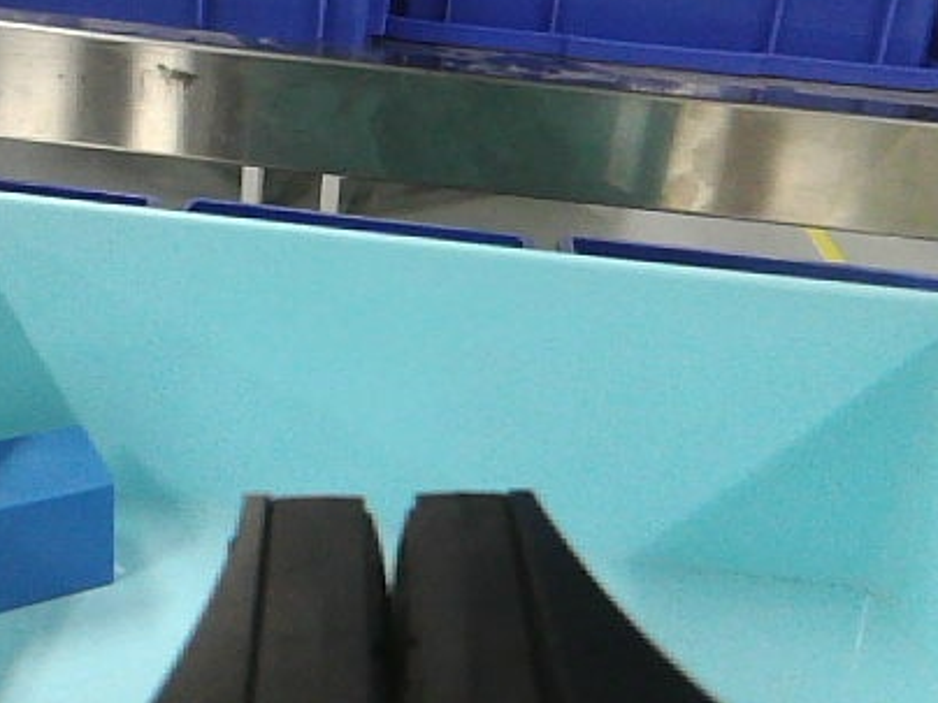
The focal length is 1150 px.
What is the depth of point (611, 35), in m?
0.728
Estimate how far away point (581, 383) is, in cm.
35.3
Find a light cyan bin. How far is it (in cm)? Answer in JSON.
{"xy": [846, 495], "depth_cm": 35.9}
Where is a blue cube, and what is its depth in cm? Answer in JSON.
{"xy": [38, 493], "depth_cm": 31.4}
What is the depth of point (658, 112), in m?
0.546
